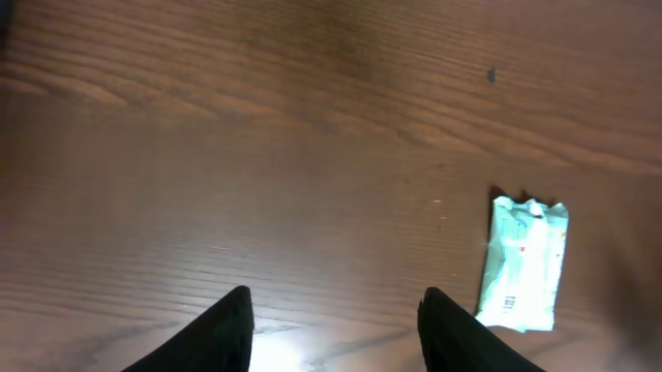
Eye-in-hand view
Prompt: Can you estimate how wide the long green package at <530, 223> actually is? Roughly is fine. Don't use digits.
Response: Seven centimetres.

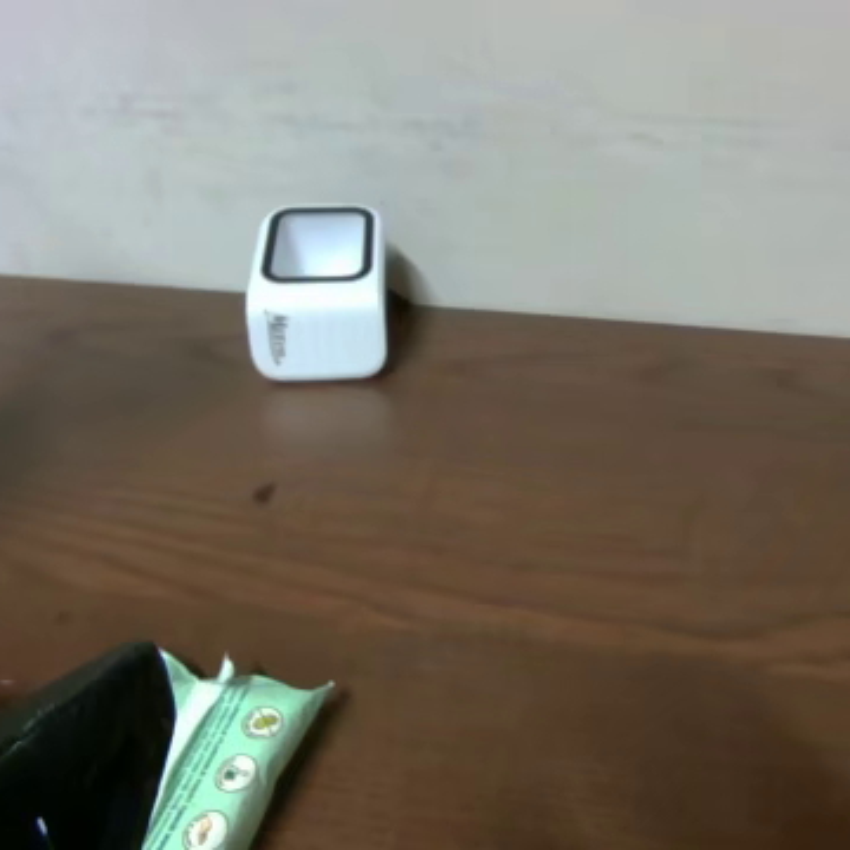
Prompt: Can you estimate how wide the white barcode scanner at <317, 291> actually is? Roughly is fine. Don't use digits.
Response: Nine centimetres.

